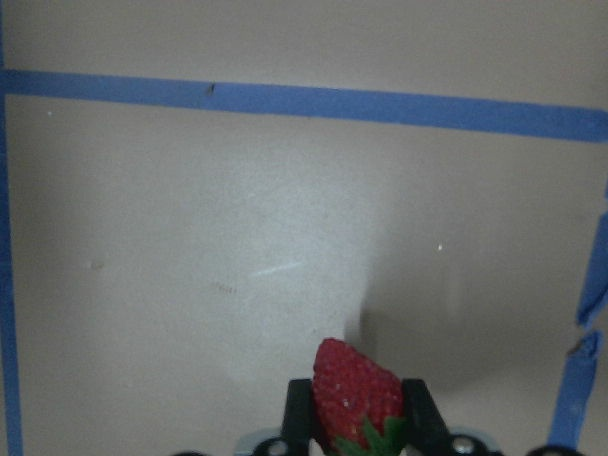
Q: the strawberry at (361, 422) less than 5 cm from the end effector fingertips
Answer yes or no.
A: Yes.
